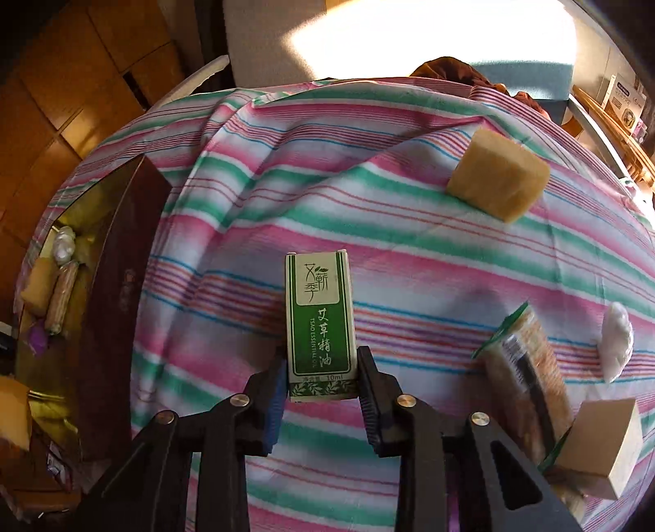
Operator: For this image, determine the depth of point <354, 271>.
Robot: Roughly 15.7 centimeters.
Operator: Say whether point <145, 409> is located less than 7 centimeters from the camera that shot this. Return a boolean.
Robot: false
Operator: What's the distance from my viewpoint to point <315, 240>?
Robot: That's 16.8 centimeters.
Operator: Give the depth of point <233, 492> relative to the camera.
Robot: About 4.1 centimeters.
